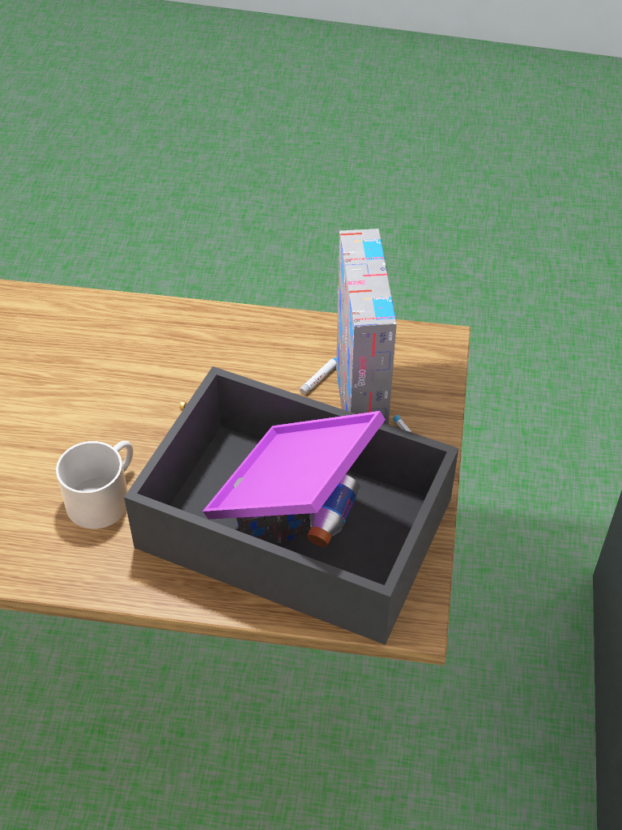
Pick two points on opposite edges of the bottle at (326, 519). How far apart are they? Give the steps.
Physical size ~ 10.2 cm
Opposite edges: (309, 540), (358, 484)
Size in the image = sqrt((358 - 309)**2 + (540 - 484)**2) = 74 px
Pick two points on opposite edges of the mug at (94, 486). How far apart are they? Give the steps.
Physical size ~ 12.3 cm
Opposite edges: (94, 441), (94, 528)
Size in the image = 528 - 441 = 87 px
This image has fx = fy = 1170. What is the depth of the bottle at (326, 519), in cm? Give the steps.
Depth = focal length * physical size / size in the image = 1170 * 10.2 / 74 = 161.3 cm
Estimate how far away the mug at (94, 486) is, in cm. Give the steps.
Depth = focal length * physical size / size in the image = 1170 * 12.3 / 87 = 165.4 cm
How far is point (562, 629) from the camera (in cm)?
235.9
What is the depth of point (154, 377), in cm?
185.8
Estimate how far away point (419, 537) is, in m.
1.535
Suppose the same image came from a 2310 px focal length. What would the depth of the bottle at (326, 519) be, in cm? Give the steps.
Depth = focal length * physical size / size in the image = 2310 * 10.2 / 74 = 318.4 cm
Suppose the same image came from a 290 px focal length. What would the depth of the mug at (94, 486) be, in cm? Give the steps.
Depth = focal length * physical size / size in the image = 290 * 12.3 / 87 = 41.0 cm
